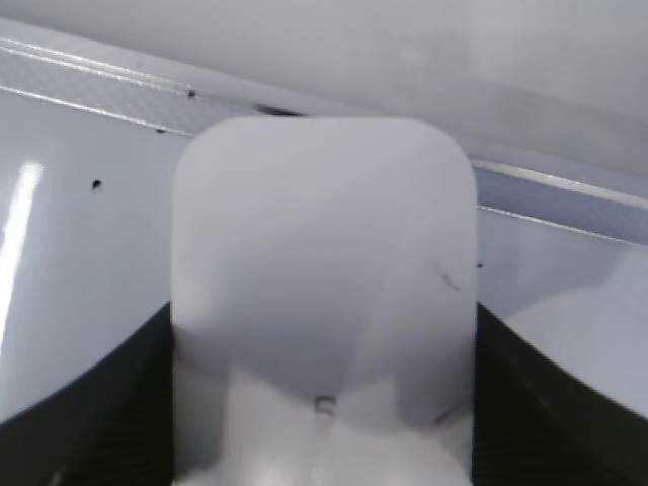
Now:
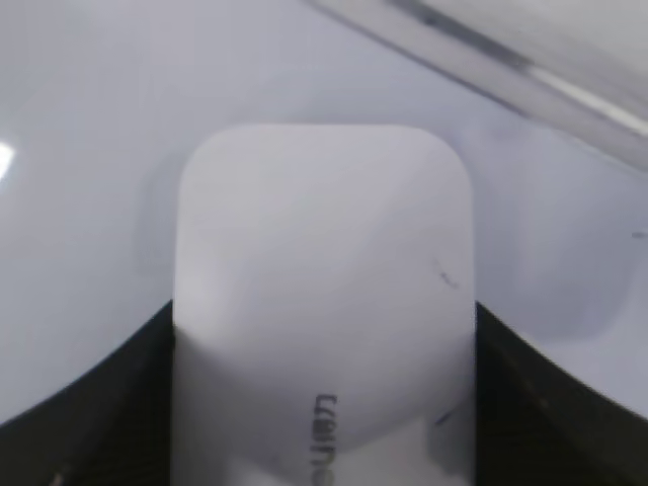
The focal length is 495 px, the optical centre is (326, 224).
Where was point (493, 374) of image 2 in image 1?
on the gripper
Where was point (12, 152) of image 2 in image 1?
out of view
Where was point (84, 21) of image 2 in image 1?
out of view
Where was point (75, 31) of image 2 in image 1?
out of view
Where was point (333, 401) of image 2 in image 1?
moved
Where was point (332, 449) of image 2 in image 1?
out of view
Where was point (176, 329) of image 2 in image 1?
on the gripper
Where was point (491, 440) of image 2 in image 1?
on the gripper
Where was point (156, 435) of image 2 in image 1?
on the gripper
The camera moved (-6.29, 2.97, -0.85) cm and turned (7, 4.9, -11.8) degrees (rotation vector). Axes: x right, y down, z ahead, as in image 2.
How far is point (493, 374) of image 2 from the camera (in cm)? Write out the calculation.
Same point in image 1: it moves with the camera, so can't triangulate
Depth by eye ≈ 9.1 cm
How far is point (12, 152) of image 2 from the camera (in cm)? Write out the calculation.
Same point in image 1: out of view, so can't triangulate
Depth by eye ≈ 12.4 cm
